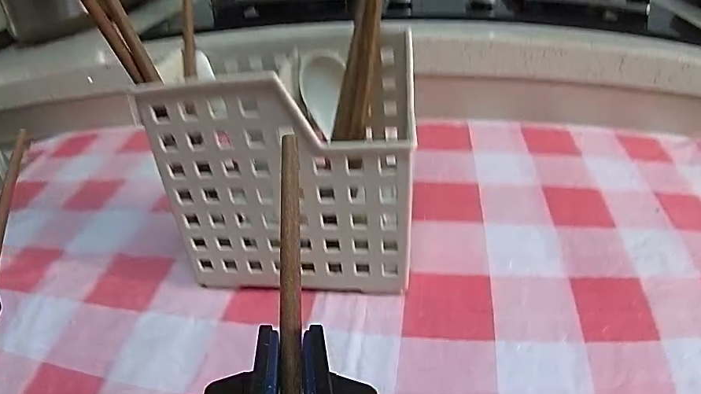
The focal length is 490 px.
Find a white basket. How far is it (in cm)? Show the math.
Position in the image: (217, 131)
Edge pixels: (157, 165), (411, 160)
Span in the image = sqrt((411 - 157)**2 + (165 - 160)**2) = 254 px
True span ~ 14.1 cm
Depth = focal length * true span / span in the image = 490 * 14.1 / 254 = 27.2 cm
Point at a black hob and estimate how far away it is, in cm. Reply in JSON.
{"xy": [432, 4], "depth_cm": 53.8}
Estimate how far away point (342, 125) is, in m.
0.266
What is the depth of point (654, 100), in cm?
40.6
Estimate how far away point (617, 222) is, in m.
0.320
